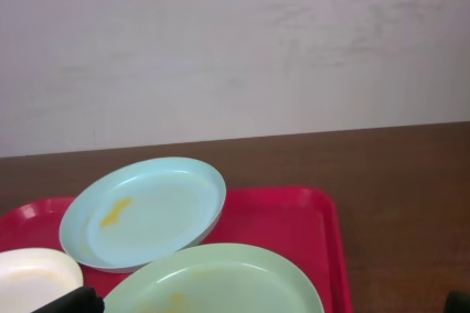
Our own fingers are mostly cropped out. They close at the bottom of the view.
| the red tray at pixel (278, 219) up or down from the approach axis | Down. |
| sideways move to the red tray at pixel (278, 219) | Right 0.9 cm. |
